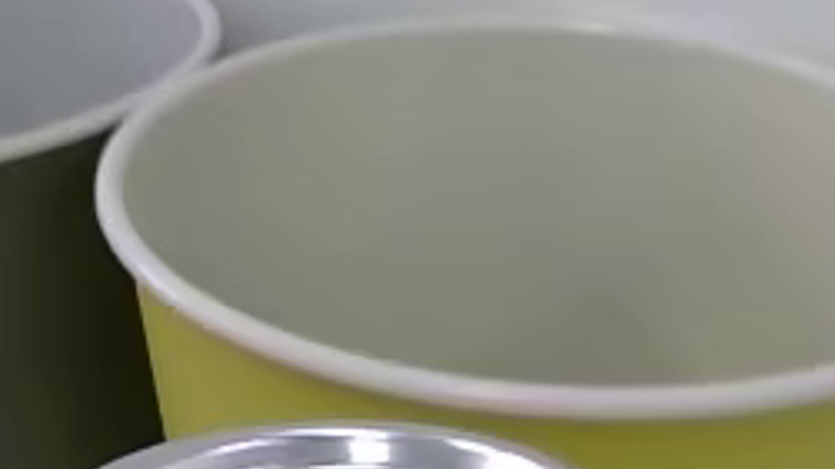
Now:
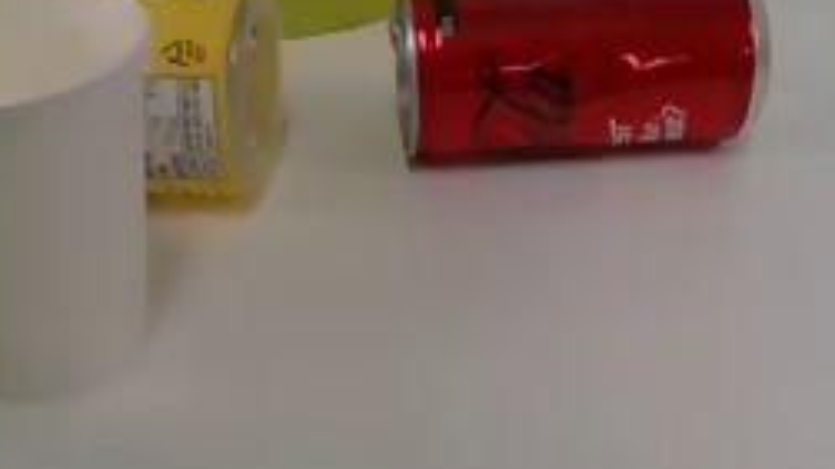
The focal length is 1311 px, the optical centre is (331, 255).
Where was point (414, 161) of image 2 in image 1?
out of view
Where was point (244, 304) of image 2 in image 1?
out of view
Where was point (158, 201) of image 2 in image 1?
out of view
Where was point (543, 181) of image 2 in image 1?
out of view
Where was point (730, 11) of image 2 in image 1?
out of view
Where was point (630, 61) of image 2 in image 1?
out of view
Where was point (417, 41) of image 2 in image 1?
out of view
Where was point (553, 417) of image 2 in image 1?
out of view
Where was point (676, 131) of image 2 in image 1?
out of view
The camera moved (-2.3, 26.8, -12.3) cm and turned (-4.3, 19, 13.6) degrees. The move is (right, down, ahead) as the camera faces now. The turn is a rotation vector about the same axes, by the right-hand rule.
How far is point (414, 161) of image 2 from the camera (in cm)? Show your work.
Match in image 1: out of view, so can't triangulate
Depth by eye ≈ 40.1 cm
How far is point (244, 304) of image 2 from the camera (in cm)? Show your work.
Match in image 1: out of view, so can't triangulate
Depth by eye ≈ 34.0 cm
